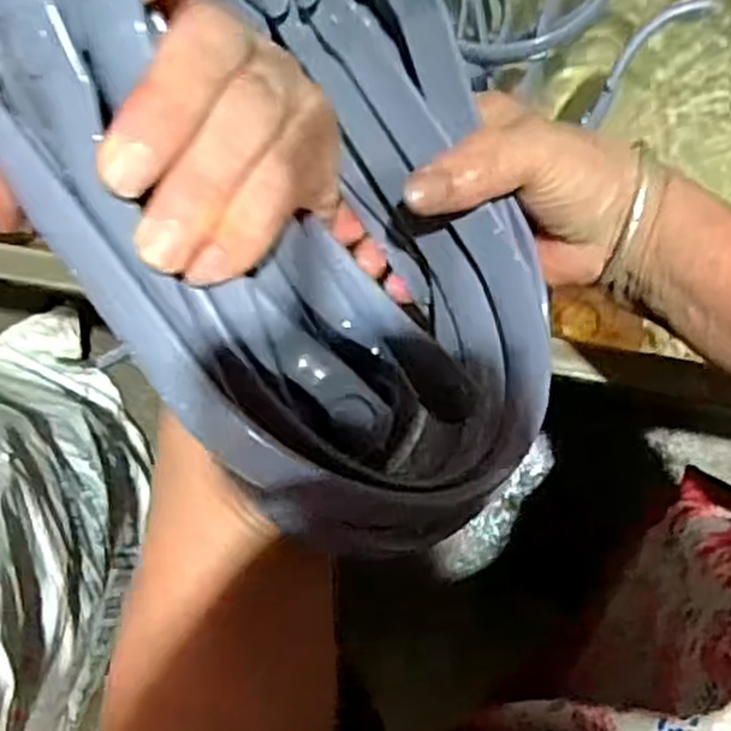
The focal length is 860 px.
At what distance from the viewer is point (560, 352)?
49.2cm

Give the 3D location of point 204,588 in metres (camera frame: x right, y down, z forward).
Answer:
(-0.053, 0.075, 0.279)

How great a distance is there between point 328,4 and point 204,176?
0.164m

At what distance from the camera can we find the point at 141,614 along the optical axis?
0.931 ft

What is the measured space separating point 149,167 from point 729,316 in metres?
0.231

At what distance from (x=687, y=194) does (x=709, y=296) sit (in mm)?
43

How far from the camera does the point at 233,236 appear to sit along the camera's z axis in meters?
0.222

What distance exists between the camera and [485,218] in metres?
0.342

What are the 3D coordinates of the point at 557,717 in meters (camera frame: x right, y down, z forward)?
(0.087, 0.160, 0.370)

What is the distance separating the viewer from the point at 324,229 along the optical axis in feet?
0.841

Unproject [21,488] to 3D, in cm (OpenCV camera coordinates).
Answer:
(-19.6, 7.2, 48.7)

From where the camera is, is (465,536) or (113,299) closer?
(113,299)

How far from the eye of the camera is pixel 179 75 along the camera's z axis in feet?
0.686

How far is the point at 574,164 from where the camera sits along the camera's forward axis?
0.339 m

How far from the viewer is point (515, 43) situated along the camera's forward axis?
63.2 centimetres

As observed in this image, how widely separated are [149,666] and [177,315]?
12.5 cm

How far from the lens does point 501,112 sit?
36.0cm

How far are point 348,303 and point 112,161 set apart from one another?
0.256 ft

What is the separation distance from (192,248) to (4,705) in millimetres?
313
